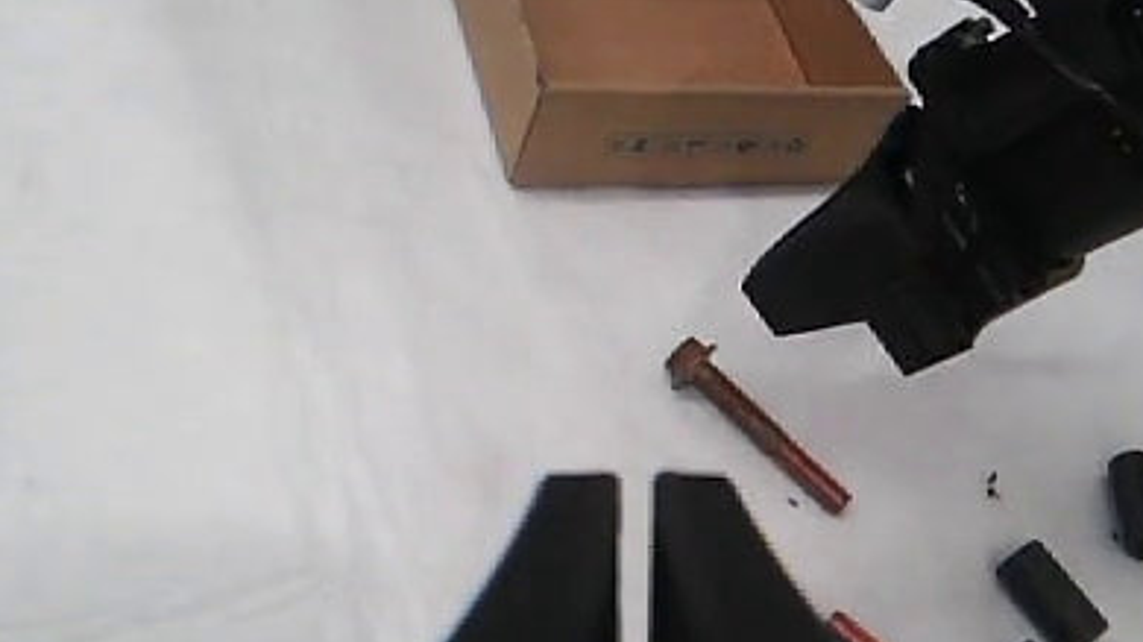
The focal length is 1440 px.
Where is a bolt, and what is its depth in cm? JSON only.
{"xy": [693, 370], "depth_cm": 47.1}
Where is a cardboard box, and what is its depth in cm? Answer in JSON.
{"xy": [660, 30], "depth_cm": 58.9}
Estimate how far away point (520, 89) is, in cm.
50.2
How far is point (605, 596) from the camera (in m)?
0.095
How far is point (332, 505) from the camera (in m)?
0.414
